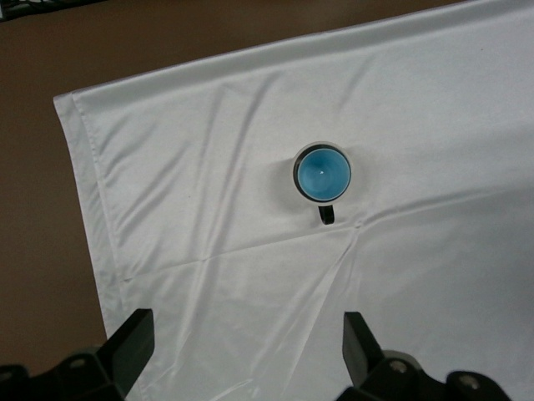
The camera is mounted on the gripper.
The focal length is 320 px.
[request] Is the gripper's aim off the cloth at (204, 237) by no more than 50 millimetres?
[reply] Nope.
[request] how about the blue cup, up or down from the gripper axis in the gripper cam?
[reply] Up.
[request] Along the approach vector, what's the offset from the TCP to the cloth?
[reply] Approx. 406 millimetres.
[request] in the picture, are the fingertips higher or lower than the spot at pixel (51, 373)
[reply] Higher.
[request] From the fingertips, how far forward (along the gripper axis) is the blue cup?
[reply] Approx. 326 millimetres.
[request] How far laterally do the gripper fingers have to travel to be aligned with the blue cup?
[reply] Right: 87 millimetres.
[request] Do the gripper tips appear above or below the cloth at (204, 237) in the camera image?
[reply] Below.
